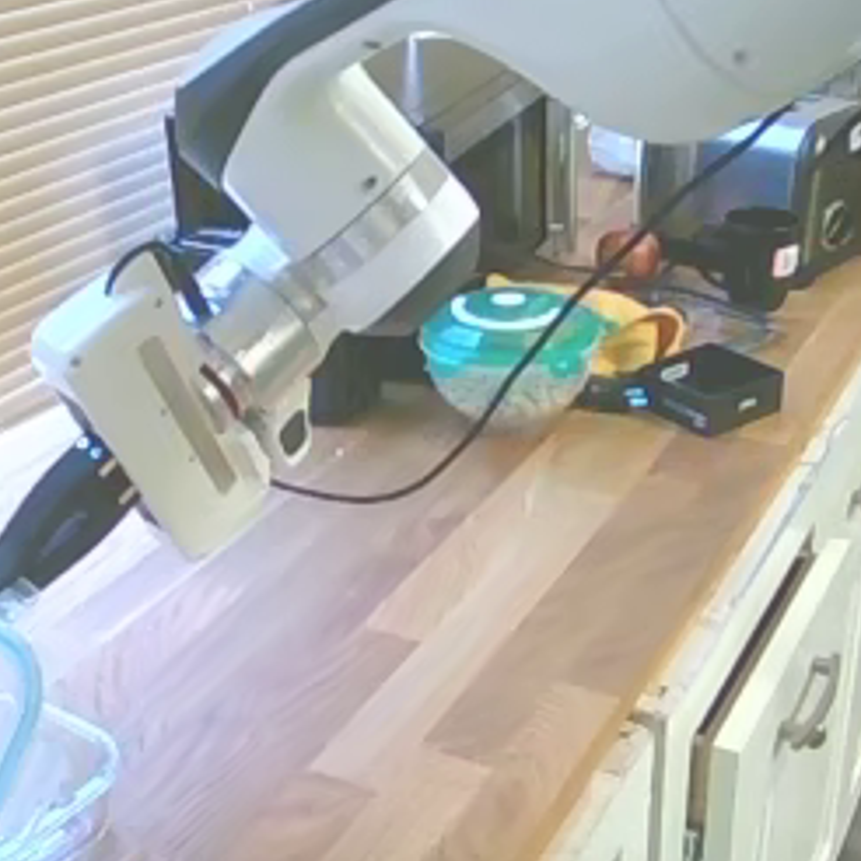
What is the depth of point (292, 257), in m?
0.72
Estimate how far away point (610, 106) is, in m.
0.56
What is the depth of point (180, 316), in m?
0.74
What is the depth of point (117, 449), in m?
0.75
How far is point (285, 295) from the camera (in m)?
0.78
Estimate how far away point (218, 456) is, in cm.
81.2
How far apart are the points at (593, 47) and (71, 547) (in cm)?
39.2
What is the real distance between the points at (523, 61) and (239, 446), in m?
0.32
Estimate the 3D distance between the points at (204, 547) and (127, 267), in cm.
19.5
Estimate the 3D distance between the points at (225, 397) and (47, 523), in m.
0.12
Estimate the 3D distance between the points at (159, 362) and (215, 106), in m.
0.14
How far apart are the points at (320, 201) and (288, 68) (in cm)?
6.9
